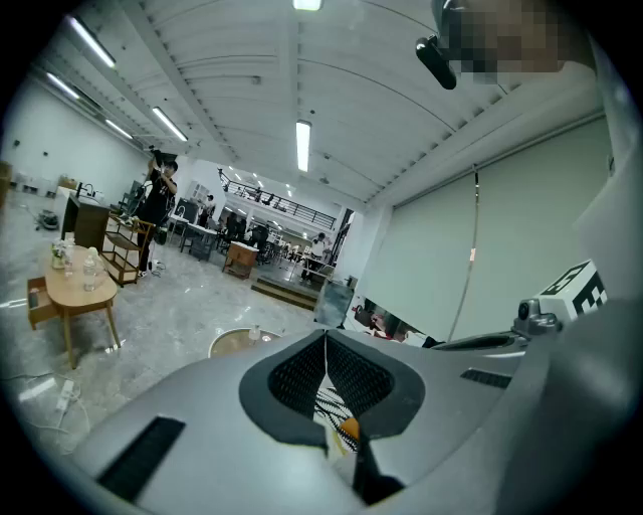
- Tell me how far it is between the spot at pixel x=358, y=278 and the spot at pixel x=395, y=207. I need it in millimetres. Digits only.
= 1547
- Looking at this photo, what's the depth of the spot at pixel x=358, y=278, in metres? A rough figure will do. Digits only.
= 2.81
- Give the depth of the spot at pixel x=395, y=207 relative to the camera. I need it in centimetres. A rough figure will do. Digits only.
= 270
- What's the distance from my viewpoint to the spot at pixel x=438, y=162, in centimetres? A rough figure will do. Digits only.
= 134
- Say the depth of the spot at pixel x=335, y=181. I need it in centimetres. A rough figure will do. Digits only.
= 324
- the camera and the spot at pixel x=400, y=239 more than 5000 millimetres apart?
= no
